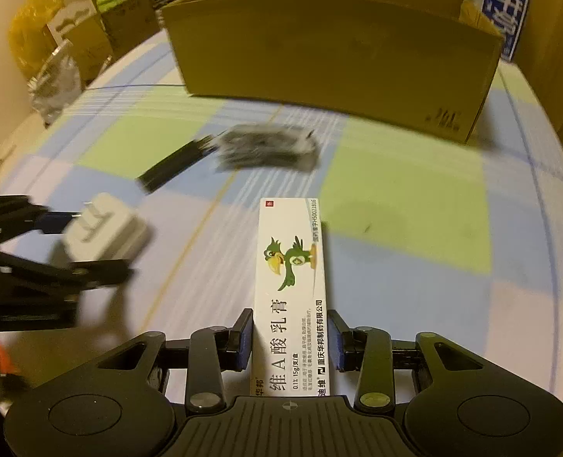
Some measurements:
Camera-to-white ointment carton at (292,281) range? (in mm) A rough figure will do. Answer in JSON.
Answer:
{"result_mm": 141}
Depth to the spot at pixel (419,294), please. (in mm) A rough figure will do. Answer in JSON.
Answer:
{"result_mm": 176}
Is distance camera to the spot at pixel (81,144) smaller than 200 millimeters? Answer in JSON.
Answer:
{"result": false}
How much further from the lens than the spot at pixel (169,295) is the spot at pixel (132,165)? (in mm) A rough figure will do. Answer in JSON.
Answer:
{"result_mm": 84}
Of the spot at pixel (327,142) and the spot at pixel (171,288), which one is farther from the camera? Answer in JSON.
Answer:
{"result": "spot at pixel (327,142)"}
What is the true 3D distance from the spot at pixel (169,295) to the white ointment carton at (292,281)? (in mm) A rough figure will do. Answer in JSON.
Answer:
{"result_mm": 98}
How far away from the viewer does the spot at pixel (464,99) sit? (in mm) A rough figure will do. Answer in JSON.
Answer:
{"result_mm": 211}
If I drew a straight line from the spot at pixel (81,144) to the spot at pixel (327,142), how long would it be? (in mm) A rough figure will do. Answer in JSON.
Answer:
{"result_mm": 321}
